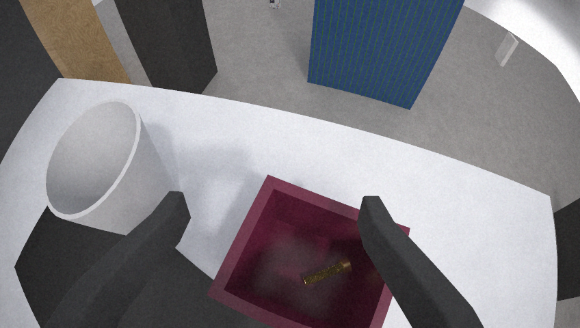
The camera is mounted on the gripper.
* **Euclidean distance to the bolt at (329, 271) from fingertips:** 0.090 m
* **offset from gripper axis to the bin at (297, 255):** Right 0.015 m, down 0.080 m
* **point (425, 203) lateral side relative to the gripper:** Right
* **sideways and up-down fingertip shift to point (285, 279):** Right 0.006 m, down 0.090 m
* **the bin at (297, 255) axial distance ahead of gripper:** 0.033 m
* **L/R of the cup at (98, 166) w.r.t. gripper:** Left
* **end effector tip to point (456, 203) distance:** 0.212 m
